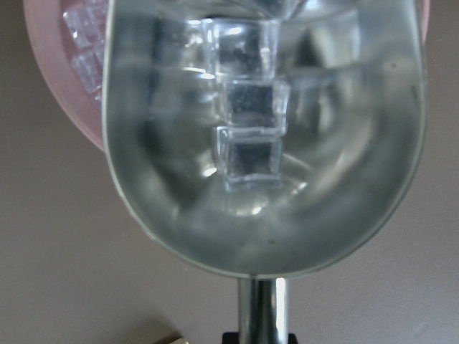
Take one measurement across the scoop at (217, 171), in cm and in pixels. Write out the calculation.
Physical size ≈ 10.1 cm
Edge pixels: (111, 171), (414, 171)
Size in the image = 414 - 111 = 303 px
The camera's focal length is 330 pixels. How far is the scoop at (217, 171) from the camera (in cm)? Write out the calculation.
Distance = focal length * physical size / size in the image = 330 * 10.1 / 303 = 11.0 cm
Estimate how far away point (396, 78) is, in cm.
12.6
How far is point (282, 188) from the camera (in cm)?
11.2
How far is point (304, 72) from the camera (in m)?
0.12
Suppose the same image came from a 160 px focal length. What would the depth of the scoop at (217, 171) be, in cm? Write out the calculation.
Distance = focal length * physical size / size in the image = 160 * 10.1 / 303 = 5.3 cm
